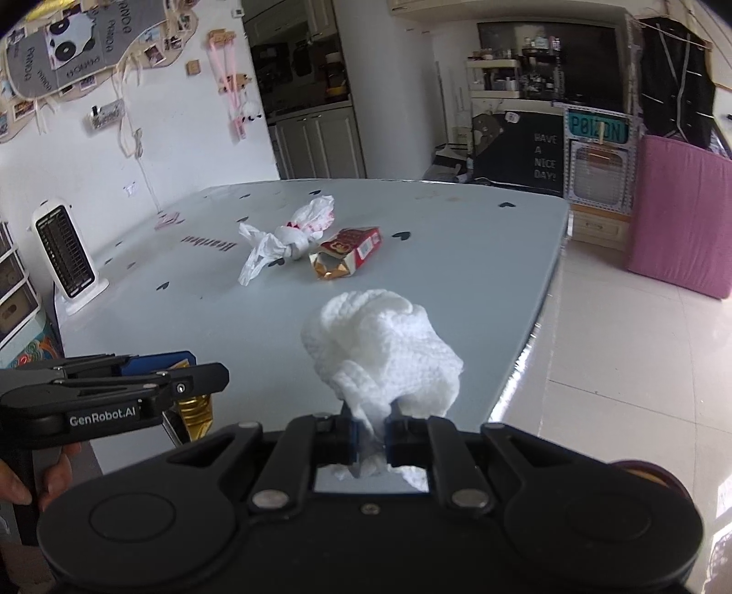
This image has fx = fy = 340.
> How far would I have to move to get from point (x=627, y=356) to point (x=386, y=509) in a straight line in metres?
1.44 m
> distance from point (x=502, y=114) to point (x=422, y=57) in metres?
0.76 m
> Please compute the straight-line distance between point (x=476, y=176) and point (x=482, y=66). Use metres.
0.75 m
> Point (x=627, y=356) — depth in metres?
1.08 m
